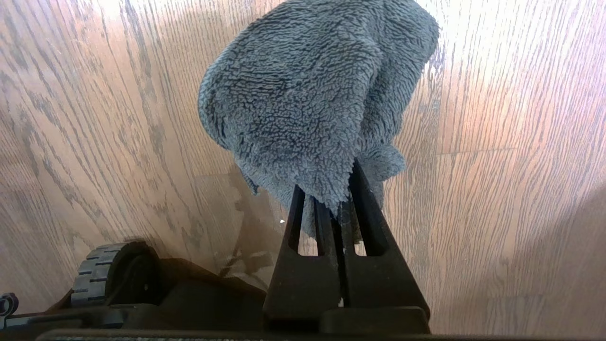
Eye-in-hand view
Report the depth value at point x=480, y=248. A rough figure will do. Answer: Approximately 0.53 m
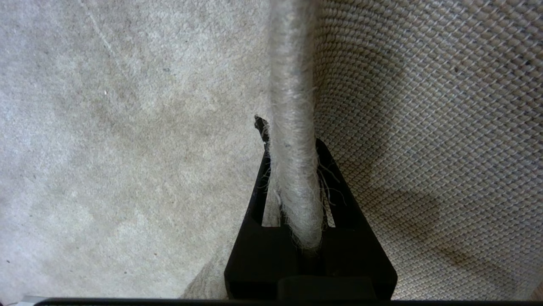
Report the depth value at point x=354, y=103. A rough figure will do. Answer: Approximately 0.13 m
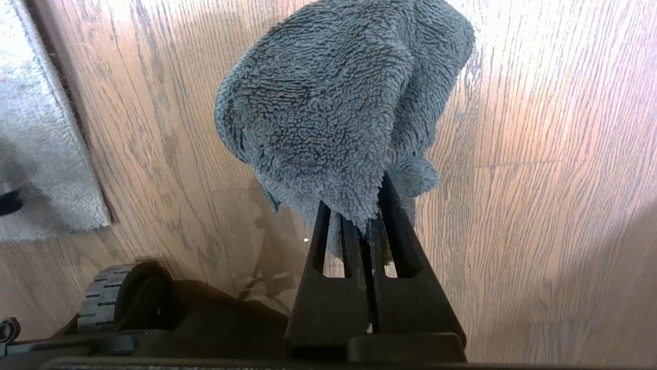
Report the depth value at point x=564, y=316. A rough figure will do. Answer: Approximately 0.58 m
